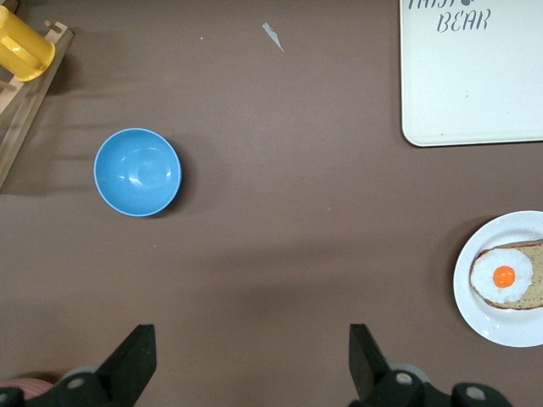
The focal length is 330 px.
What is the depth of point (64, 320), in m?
0.579
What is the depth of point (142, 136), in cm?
50.7
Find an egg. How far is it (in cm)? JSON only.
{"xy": [502, 273], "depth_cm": 52.8}
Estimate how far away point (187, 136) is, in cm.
54.4
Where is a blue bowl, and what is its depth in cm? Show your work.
Pixel: (138, 174)
Edges: (94, 172), (181, 172)
Apparent size = 181 - 94 = 87 px
Actual size ~ 13.1 cm
Depth = focal length * actual size / apparent size = 330 * 13.1 / 87 = 49.7 cm
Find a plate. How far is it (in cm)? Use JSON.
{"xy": [515, 328], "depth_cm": 53.7}
